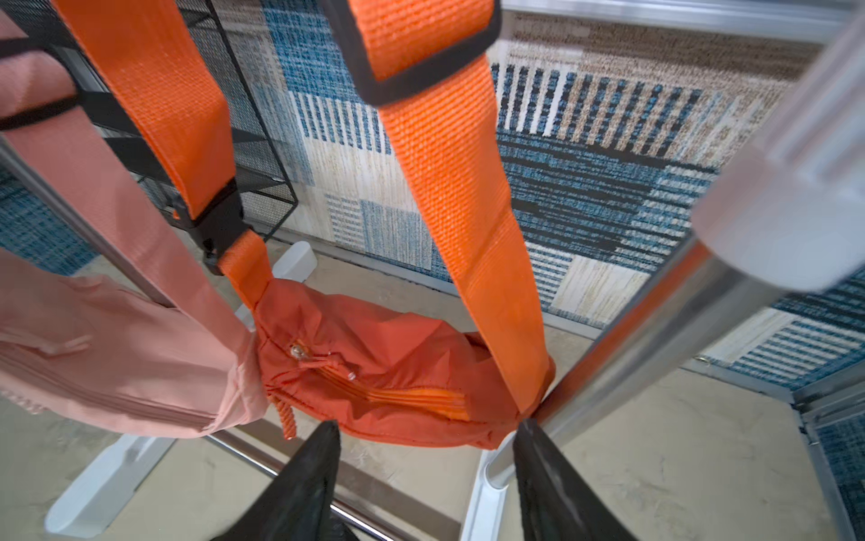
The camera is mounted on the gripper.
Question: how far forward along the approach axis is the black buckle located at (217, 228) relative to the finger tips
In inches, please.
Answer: 5.0 in in the pointing direction.

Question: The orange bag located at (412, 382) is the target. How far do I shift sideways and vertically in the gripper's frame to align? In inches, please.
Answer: You'd move 0.5 in left and 3.9 in down.

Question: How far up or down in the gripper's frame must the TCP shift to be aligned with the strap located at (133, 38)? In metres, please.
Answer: The gripper should go 0.111 m up.

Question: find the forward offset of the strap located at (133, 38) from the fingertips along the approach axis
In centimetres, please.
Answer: Approximately 8.6 cm.

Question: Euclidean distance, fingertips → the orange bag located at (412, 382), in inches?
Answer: Something like 6.1 in.

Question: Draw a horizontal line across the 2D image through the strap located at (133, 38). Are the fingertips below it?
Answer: Yes.

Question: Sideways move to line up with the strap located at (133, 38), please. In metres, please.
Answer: Close to 0.122 m left.

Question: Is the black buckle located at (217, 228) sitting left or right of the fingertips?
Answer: Should be left.

